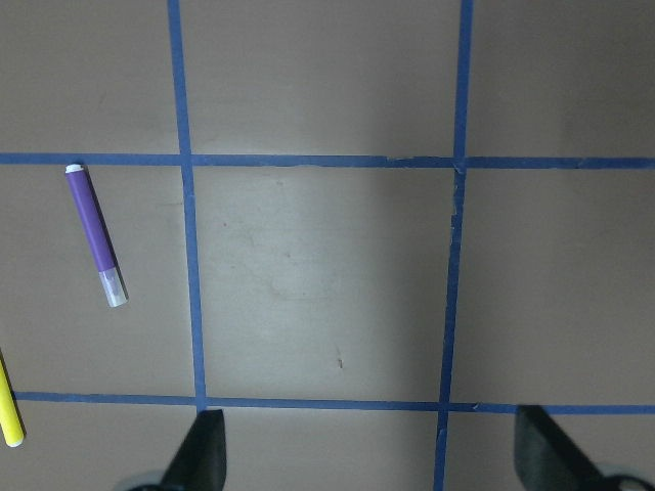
In camera coordinates, the point at [397, 375] has a depth of 46.5 cm.
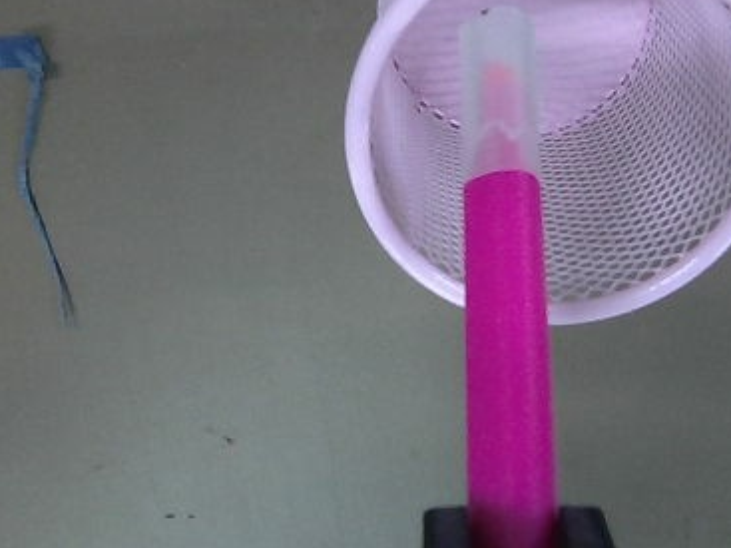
In camera coordinates, the point at [78, 268] has a depth of 32.1 cm.
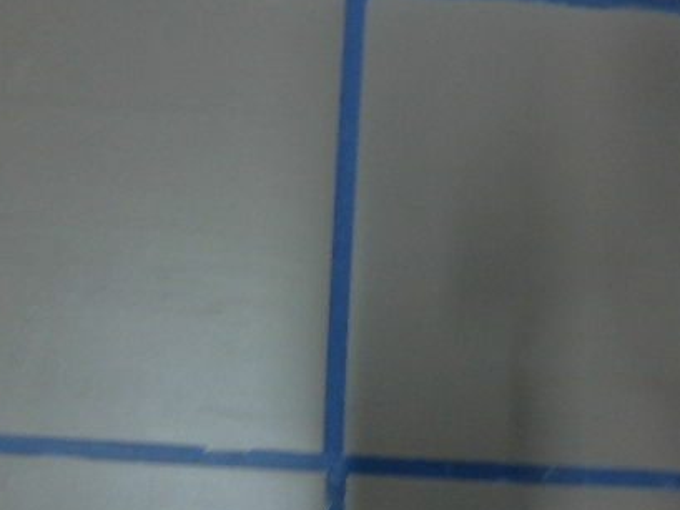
In camera coordinates, the point at [659, 251] has a depth of 36.7 cm.
